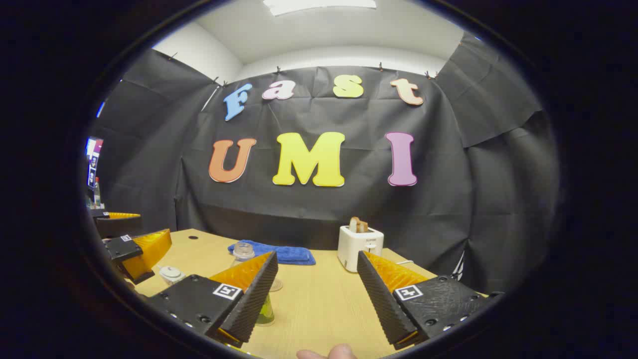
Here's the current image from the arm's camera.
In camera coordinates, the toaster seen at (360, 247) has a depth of 458 millimeters.
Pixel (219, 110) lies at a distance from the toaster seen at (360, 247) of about 1444 millimeters.
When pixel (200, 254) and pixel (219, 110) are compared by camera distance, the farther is pixel (219, 110).
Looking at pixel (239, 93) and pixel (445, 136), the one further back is pixel (239, 93).
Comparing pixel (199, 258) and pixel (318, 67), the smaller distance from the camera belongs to pixel (199, 258).
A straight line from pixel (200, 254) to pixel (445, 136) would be 1375 millimeters long.
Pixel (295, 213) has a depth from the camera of 726 millimeters.
